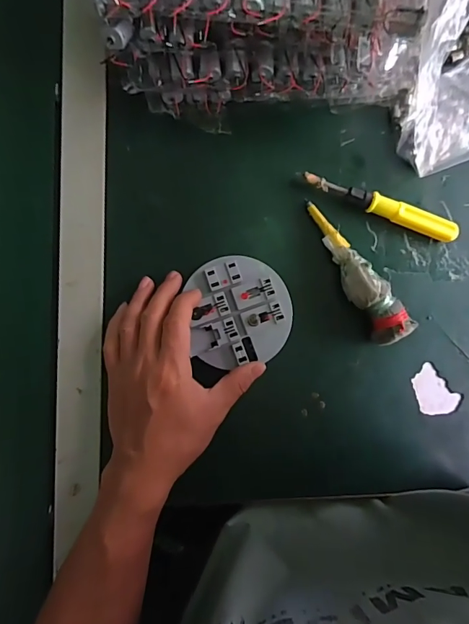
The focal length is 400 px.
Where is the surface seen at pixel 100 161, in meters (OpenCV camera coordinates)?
(-0.125, -0.141, 0.375)

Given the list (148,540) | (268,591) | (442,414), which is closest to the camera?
(268,591)

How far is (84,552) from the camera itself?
0.316m

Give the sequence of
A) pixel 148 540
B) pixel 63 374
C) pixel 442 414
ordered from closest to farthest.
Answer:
pixel 148 540 → pixel 63 374 → pixel 442 414

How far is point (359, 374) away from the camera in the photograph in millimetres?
393

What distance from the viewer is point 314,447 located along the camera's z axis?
16.43 inches

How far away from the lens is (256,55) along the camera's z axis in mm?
334

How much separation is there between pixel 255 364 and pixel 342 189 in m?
0.185

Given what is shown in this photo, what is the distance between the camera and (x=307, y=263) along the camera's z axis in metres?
0.399

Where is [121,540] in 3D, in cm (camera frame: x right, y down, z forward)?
(-8.6, 17.5, 30.7)

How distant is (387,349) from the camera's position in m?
0.393

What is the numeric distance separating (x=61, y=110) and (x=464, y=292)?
1.410 ft

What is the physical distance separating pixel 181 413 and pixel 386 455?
0.218m

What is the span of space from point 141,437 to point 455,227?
35.1cm

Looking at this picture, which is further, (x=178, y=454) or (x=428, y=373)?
(x=428, y=373)

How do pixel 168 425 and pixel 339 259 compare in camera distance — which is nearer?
pixel 168 425

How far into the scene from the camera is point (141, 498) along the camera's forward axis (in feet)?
1.023

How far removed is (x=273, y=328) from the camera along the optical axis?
366 mm

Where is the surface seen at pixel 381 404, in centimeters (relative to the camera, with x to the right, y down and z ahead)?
(14.4, 9.1, 39.4)

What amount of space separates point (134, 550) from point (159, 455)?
0.077 metres

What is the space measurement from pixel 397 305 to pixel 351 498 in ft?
0.656

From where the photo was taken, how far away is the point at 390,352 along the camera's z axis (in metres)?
0.393

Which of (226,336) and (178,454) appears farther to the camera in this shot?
(226,336)
